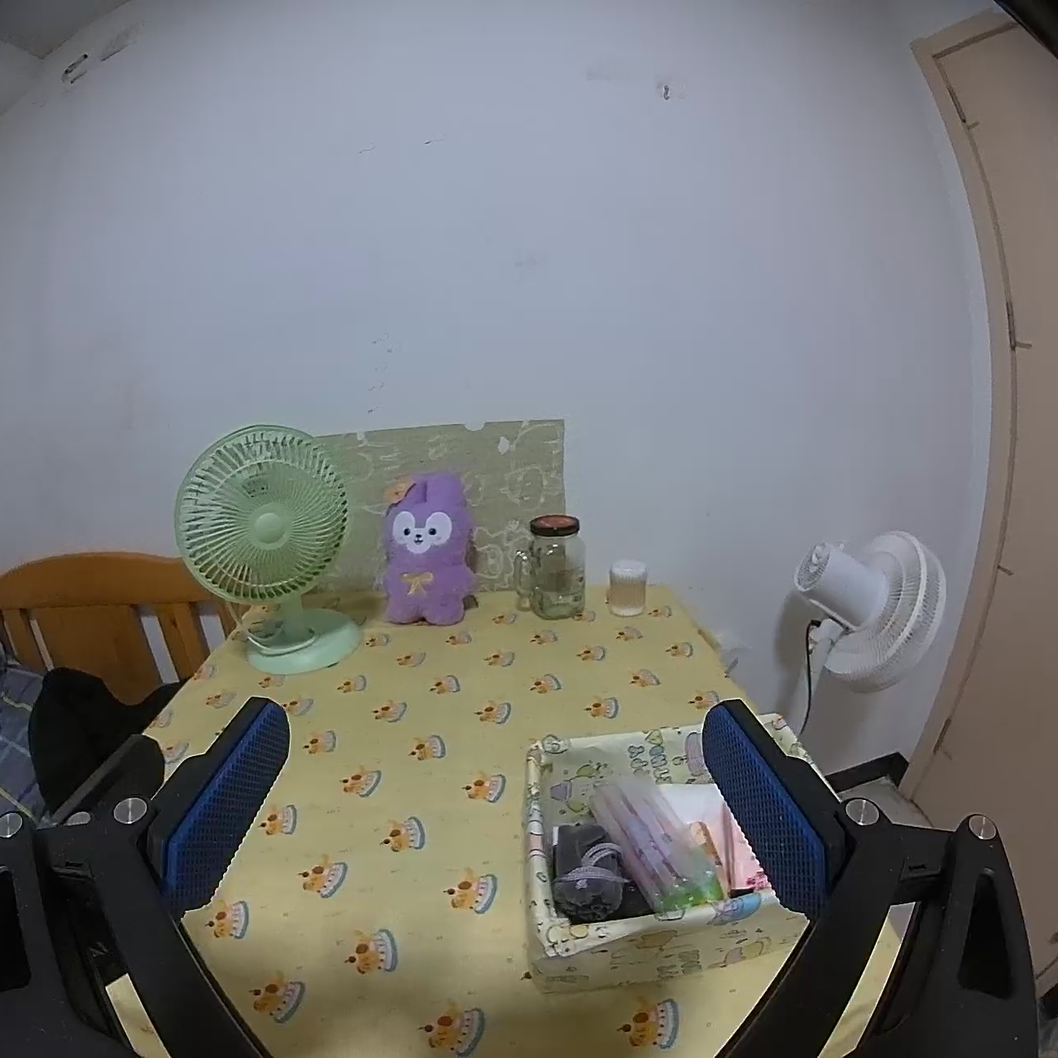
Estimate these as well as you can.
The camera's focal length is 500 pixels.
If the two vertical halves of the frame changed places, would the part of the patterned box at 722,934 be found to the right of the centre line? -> no
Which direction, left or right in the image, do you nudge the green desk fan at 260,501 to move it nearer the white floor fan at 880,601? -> right
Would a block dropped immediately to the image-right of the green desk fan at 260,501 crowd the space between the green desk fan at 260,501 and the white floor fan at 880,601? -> yes
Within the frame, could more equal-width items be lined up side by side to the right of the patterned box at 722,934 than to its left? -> no
